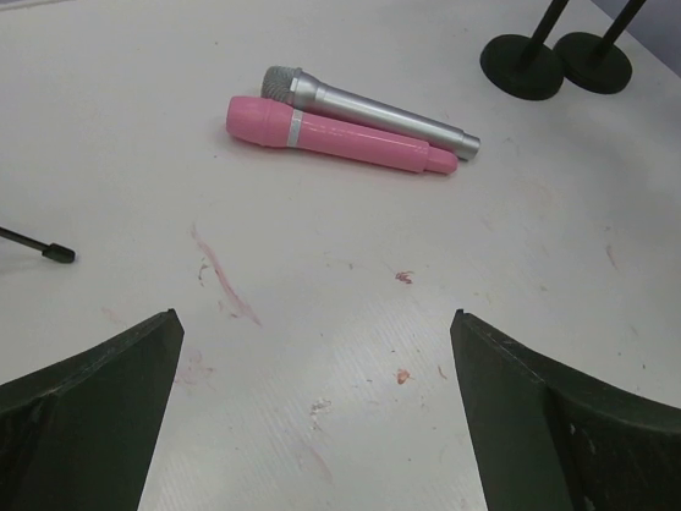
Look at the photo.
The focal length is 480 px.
> Report the depth value at the pink microphone at <345, 143>.
1. 473 mm 2. 846 mm
1
> the depth at pixel <389, 311>?
1. 418 mm 2. 286 mm
1
> Seen from the camera, which is farther off, pixel <389, 389> or pixel <500, 164>?
1. pixel <500, 164> 2. pixel <389, 389>
1
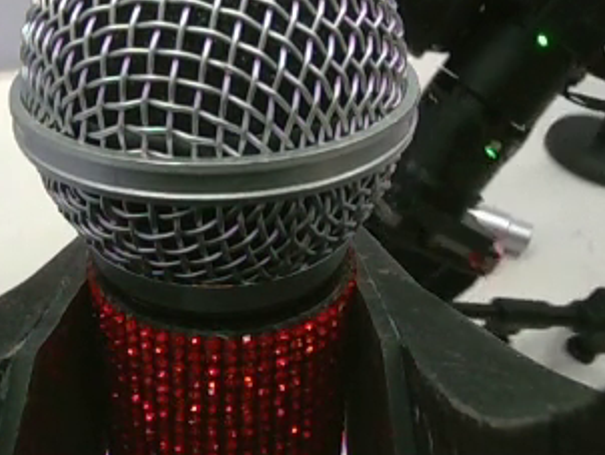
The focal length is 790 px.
> Report the depth value at the red microphone at <215, 83>.
1. 83 mm 2. 173 mm
1
> the depth at pixel <233, 245>?
1. 93 mm 2. 168 mm 3. 304 mm 4. 51 mm
1
> Seen from the camera, which is farther off, pixel <423, 163> or pixel <269, 93>?
1. pixel <423, 163> 2. pixel <269, 93>
1
